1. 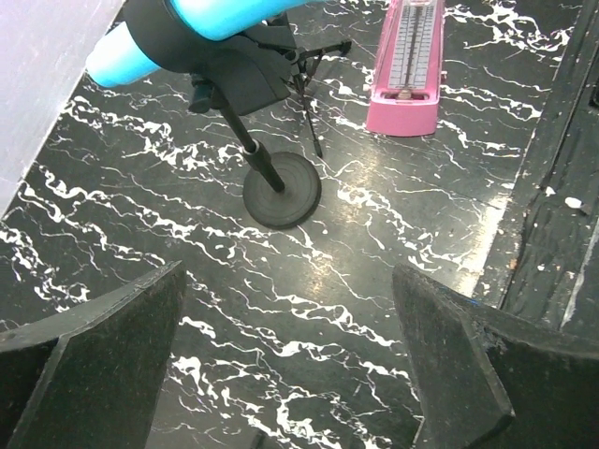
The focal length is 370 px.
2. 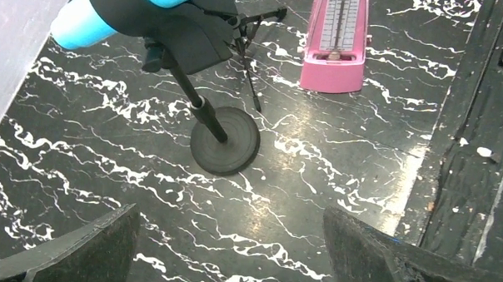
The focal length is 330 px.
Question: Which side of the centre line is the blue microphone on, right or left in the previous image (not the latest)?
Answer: left

